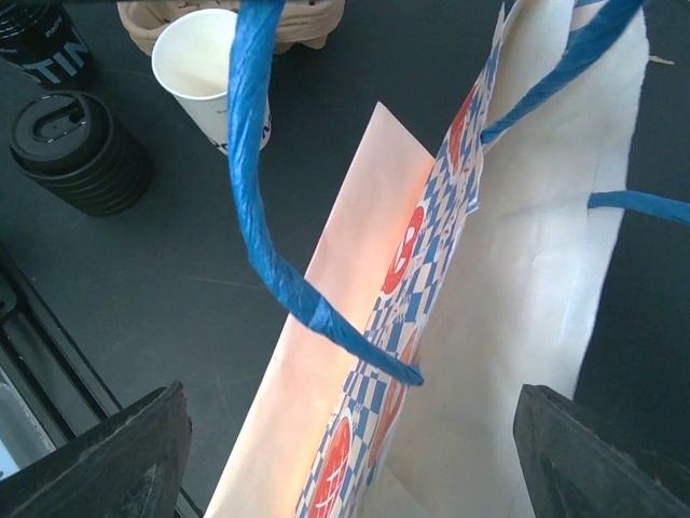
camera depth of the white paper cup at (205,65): 38 cm
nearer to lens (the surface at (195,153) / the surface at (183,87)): the surface at (183,87)
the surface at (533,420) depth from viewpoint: 9 cm
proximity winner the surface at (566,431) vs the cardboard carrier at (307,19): the surface at (566,431)
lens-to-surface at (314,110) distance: 44 cm
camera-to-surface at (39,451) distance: 35 cm
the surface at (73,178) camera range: 35 cm
